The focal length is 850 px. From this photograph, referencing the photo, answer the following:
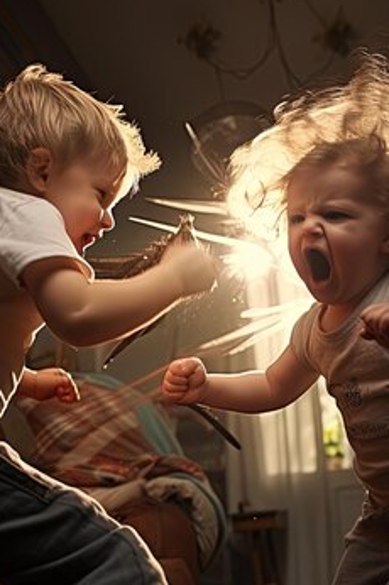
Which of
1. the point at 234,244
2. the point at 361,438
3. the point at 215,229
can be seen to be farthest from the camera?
the point at 215,229

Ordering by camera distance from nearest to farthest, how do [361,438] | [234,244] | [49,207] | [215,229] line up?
[49,207]
[361,438]
[234,244]
[215,229]

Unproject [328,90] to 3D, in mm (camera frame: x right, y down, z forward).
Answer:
(220, -329, 1448)

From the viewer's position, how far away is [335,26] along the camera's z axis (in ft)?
11.9

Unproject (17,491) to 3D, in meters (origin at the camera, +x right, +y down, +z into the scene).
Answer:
(-0.17, 0.19, 0.82)

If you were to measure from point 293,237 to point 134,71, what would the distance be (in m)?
2.88

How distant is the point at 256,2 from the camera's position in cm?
355

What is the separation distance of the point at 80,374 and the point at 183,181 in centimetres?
130

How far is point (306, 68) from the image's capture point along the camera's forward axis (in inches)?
155

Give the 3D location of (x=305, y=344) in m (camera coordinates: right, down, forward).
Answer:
(0.17, 0.08, 1.28)

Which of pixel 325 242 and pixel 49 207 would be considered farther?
pixel 325 242

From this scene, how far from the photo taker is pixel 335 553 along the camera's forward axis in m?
3.99

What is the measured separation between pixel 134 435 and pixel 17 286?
1581mm

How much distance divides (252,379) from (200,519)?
29.1 inches

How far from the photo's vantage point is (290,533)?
4103mm

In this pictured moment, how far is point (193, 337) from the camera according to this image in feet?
8.92

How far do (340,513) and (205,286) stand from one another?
11.0 feet

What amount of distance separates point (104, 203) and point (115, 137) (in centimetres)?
9

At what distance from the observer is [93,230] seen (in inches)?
43.6

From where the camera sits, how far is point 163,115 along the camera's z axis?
412 cm

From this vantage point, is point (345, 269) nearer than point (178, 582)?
Yes

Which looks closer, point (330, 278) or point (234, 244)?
point (330, 278)

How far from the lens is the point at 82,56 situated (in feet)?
12.5
